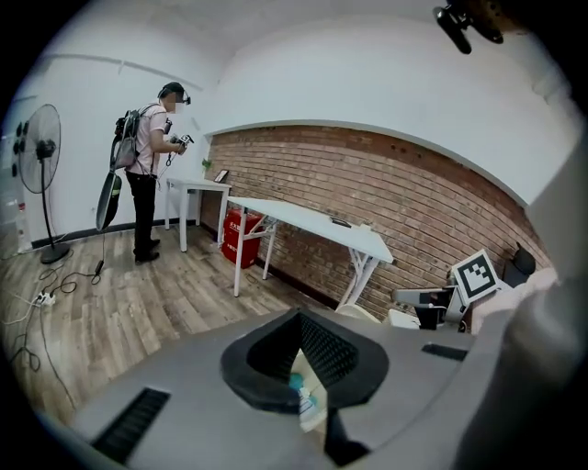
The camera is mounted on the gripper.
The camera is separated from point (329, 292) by 44.2 in.
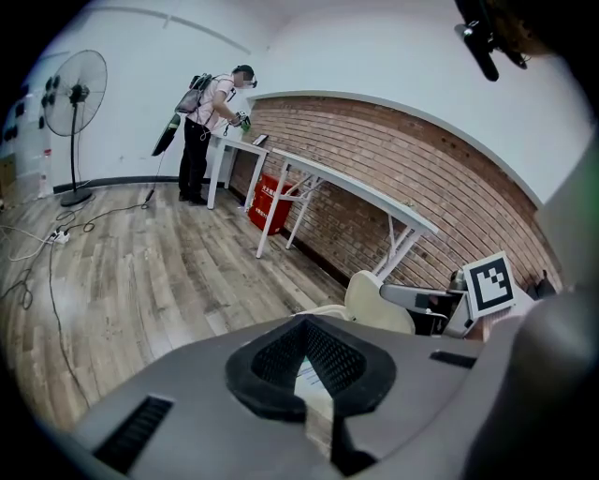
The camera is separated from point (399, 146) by 29.6 in.
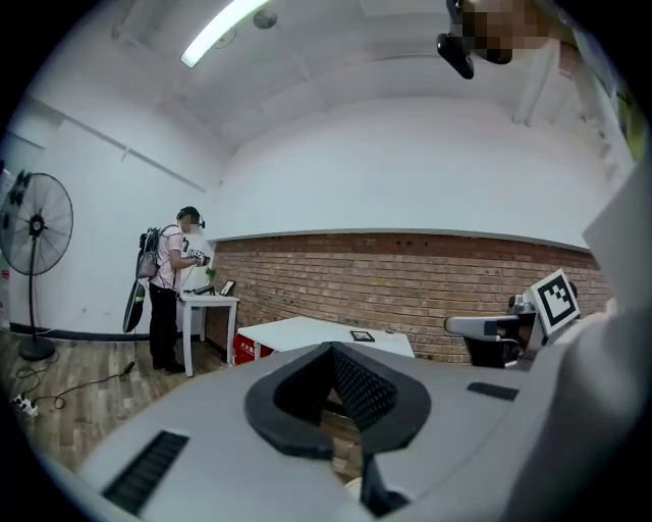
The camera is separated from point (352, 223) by 40.2 in.
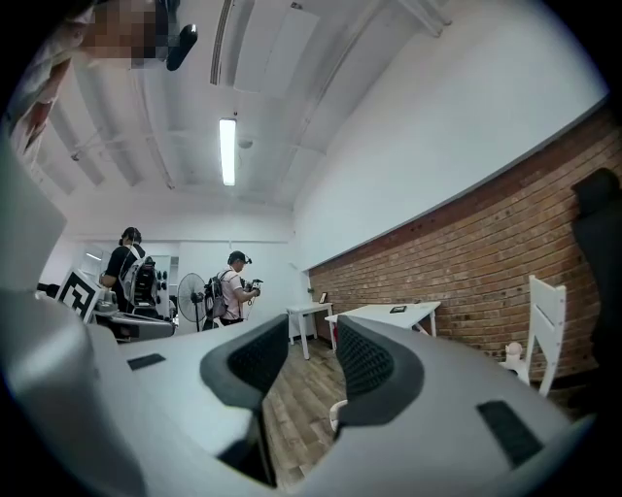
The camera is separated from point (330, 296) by 88.9 in.
